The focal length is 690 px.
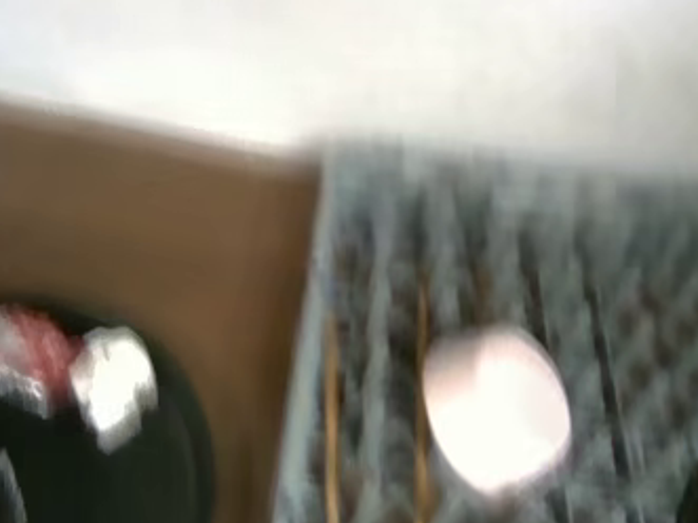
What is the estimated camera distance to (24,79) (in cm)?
75.5

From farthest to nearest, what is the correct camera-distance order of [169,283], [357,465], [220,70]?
[220,70], [169,283], [357,465]

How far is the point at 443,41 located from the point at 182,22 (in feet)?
0.840

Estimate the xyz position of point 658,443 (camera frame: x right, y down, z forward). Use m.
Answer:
(0.257, 0.151, 0.574)

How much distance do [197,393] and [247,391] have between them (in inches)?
1.67

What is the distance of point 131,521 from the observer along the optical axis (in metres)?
0.506

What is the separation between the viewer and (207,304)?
2.094 feet

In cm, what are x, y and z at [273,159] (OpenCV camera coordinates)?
(-8.6, -11.6, 77.1)

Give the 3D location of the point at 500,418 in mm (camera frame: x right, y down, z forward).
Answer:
(102, 105, 463)

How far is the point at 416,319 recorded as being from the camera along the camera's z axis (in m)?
0.624

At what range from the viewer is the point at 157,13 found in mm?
662

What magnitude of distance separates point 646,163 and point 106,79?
57.4 centimetres

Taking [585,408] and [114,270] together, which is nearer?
[585,408]

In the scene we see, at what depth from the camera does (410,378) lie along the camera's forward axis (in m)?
0.585

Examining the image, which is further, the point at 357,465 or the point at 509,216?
the point at 509,216

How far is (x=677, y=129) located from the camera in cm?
64.9

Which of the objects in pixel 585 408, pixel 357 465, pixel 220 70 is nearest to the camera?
pixel 357 465

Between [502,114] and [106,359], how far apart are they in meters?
0.431

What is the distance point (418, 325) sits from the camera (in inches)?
24.38

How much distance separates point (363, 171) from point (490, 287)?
6.43 inches

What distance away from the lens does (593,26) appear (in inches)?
23.13

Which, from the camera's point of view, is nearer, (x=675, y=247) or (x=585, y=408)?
(x=585, y=408)

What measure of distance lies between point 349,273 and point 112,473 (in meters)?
0.269
